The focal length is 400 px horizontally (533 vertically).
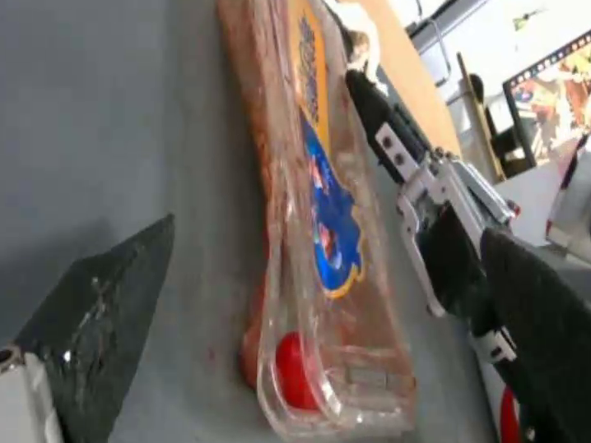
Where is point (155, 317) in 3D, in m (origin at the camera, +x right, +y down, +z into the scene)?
(-0.046, 0.024, 0.132)

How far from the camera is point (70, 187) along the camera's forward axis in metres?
0.122

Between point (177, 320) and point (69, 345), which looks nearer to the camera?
point (69, 345)

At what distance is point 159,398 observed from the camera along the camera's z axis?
124mm

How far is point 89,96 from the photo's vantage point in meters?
0.138

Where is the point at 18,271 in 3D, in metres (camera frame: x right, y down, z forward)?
(-0.072, 0.010, 0.103)

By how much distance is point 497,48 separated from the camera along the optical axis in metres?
3.368

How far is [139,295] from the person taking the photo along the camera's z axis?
0.336 feet

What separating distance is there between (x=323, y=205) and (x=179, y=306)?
67mm

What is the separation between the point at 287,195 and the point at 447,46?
11.976 feet

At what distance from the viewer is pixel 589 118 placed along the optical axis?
1.344m

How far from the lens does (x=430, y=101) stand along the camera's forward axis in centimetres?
73.7

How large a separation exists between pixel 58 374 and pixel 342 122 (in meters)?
0.174

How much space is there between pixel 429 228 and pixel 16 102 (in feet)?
0.599

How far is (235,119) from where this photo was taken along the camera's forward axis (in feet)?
0.667

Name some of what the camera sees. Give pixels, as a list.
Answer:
- clear clamshell tray [311, 191]

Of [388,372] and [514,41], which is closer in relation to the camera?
[388,372]

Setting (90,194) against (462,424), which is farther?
(462,424)
